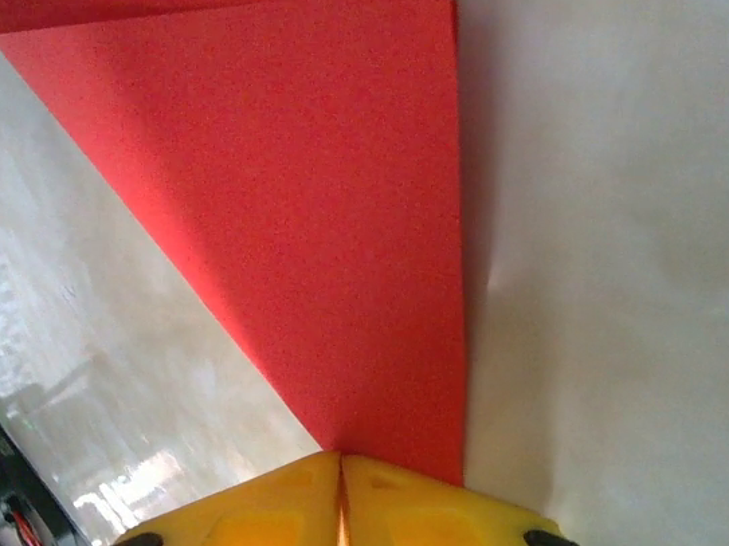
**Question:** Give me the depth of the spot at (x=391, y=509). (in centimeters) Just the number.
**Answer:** 6.9

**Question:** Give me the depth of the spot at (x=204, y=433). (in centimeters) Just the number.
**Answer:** 12.8

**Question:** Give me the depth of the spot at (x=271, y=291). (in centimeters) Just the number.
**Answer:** 8.4

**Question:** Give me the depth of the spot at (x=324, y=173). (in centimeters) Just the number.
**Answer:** 6.8

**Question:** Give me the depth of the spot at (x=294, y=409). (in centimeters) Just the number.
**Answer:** 9.4

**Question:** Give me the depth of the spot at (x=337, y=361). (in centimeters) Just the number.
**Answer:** 8.0

